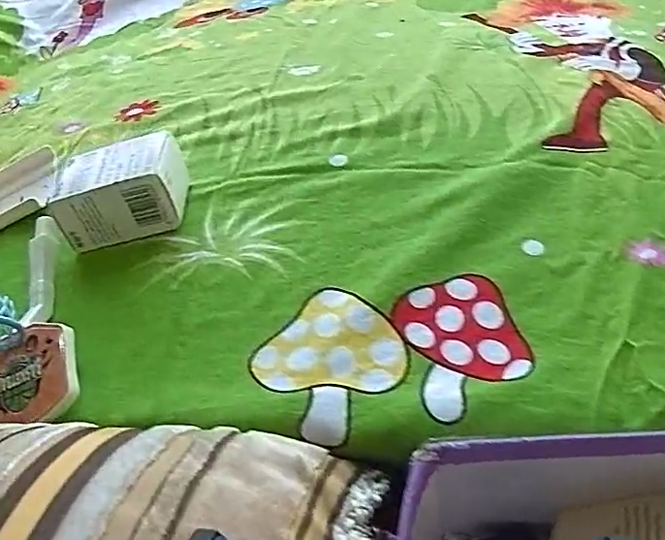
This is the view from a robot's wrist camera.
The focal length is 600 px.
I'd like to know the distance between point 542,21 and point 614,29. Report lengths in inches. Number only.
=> 2.3
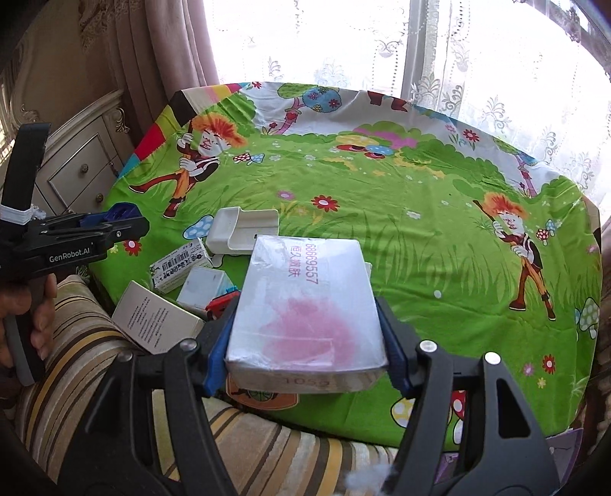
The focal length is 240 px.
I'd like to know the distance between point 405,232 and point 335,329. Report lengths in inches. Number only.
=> 9.1
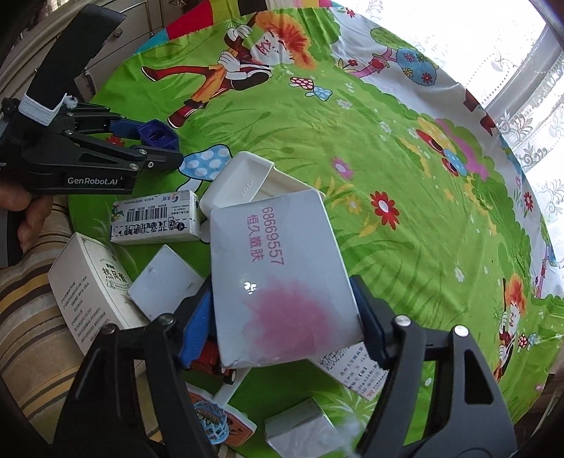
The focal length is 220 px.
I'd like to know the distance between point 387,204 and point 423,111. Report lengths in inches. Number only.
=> 9.9
